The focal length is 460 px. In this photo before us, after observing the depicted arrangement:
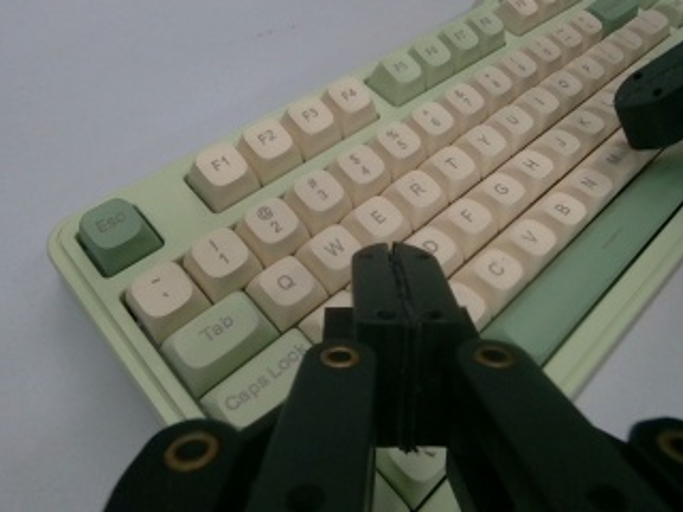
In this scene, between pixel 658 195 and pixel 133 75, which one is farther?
pixel 133 75

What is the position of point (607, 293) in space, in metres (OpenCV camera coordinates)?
(0.086, 0.012, 0.149)

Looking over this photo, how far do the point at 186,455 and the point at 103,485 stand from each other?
9.3 cm

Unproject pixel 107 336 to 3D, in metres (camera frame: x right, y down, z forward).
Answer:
(-0.064, 0.022, 0.126)

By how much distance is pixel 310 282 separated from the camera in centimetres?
13.7

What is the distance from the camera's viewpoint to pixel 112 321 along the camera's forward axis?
0.418 feet

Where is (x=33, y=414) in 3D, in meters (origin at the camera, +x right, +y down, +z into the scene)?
(-0.093, 0.048, 0.137)

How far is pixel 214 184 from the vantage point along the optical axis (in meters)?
0.15

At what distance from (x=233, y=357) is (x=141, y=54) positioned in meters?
0.19

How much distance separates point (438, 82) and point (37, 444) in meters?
0.19

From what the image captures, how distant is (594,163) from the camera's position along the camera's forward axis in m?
0.18

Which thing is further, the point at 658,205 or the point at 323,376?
the point at 658,205

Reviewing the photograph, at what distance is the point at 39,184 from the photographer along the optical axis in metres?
0.19

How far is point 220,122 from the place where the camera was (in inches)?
8.41

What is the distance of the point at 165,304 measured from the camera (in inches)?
4.88

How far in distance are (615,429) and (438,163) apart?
0.10 meters

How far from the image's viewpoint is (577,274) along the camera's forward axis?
5.78 inches

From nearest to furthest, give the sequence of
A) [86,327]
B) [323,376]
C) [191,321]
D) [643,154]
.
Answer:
[323,376] < [191,321] < [86,327] < [643,154]

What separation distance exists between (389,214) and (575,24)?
0.505 ft

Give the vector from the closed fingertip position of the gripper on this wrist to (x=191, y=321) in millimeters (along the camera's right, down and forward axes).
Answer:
(-52, 11, 15)

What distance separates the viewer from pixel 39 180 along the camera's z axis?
0.19 meters

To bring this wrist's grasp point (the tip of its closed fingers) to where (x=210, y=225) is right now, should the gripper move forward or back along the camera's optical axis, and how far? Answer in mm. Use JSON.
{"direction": "forward", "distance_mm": 35}

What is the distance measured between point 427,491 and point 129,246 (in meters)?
0.10

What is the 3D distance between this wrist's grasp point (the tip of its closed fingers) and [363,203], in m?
0.05

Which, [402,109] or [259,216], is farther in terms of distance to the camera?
[402,109]

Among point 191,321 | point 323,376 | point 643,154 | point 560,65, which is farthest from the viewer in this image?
point 560,65

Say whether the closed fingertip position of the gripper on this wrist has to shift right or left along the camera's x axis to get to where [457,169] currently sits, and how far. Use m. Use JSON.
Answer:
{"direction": "right", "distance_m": 0.032}
